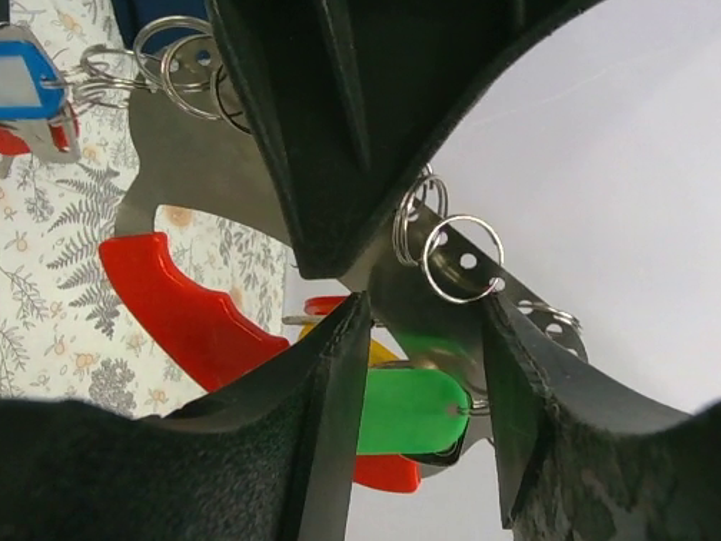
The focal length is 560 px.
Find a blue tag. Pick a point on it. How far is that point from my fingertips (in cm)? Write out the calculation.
Where the fingertips would meet: pixel (427, 302), depth ~ 14.9 cm
Blue tag: pixel (13, 79), depth ~ 12.5 cm
Forward = object depth - fingertip depth = 12.5 - 14.9 = -2.4 cm
Right of the fingertips ~ -9.3 cm
Down from the fingertips ~ -5.3 cm
Distance = sqrt(forward**2 + right**2 + down**2) = sqrt((-2.4)**2 + (-9.3)**2 + (-5.3)**2) = 11.0 cm
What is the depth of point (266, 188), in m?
0.149
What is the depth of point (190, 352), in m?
0.167
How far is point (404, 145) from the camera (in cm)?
13.1
